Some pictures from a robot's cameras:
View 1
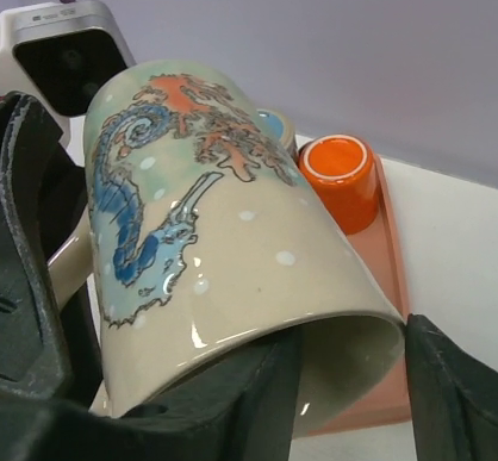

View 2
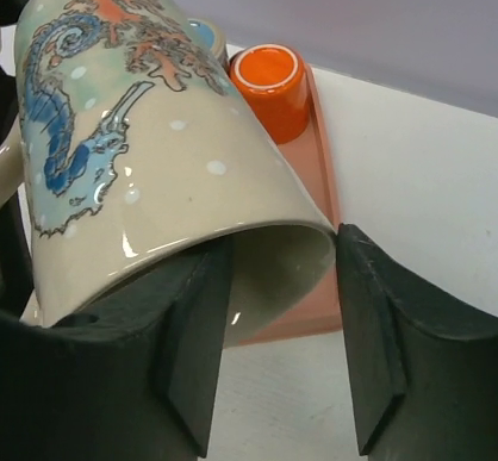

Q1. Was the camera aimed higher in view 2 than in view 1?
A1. No

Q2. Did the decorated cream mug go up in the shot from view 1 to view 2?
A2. Yes

